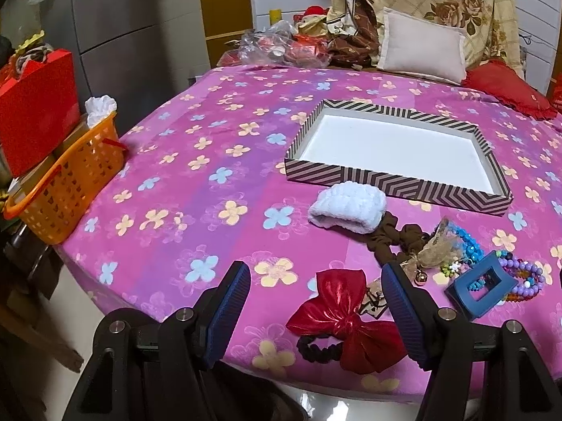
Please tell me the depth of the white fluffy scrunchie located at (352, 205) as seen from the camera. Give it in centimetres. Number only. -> 24.9
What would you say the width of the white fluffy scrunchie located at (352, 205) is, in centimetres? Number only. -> 5.1
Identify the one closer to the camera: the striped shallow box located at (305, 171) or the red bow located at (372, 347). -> red bow
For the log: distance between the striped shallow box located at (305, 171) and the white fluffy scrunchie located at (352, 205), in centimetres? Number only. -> 10.7
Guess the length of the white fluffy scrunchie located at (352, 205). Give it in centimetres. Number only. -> 7.5
